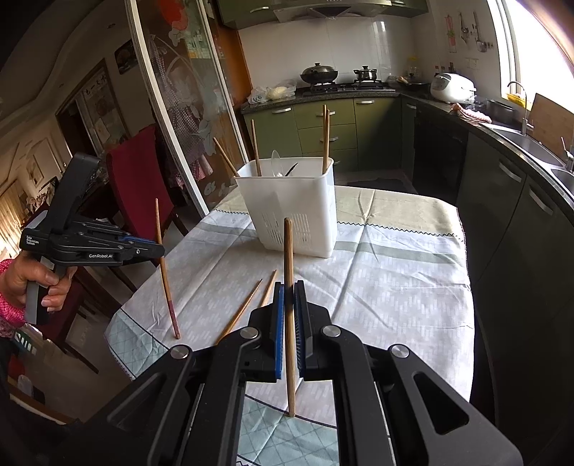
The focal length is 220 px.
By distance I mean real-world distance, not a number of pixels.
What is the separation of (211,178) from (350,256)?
1.001m

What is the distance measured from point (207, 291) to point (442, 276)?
401mm

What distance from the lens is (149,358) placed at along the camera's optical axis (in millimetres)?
279

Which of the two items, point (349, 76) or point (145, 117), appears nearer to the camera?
point (349, 76)

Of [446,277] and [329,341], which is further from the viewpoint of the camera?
[446,277]

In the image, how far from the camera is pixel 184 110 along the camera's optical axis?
870 millimetres

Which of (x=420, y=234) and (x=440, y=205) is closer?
(x=420, y=234)

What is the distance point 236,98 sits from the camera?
1550 mm

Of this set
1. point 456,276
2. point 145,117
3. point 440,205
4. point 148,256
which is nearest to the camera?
point 148,256

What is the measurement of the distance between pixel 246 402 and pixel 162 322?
21.6 cm

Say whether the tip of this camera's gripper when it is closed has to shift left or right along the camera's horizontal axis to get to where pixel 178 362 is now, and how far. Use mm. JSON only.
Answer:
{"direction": "left", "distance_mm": 38}

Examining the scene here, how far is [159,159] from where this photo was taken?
1218 mm

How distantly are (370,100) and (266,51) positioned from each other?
3.685 ft

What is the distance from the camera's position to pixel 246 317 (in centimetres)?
31.8

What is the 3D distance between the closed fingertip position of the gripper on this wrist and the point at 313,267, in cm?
23.9

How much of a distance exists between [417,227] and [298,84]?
6.577 feet

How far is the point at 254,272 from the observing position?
382 millimetres

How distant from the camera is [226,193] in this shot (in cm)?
132.4

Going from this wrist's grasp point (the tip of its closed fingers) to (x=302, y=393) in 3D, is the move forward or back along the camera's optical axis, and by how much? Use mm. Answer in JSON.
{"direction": "forward", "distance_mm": 89}

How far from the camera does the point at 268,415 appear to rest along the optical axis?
0.202 m

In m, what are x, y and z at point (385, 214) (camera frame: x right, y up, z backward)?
(0.205, 0.044, -0.418)

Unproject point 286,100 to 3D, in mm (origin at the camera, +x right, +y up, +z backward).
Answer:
(11, 1053, -1481)

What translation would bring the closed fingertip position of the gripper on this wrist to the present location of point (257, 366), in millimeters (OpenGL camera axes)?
(-11, -9, 62)

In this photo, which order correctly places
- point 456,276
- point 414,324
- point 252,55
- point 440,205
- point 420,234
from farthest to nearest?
point 252,55 → point 440,205 → point 420,234 → point 456,276 → point 414,324

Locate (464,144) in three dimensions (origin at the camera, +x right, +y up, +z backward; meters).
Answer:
(0.834, 0.430, -0.706)

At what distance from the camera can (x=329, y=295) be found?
31.8 centimetres

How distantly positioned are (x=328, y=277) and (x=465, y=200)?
0.971 m
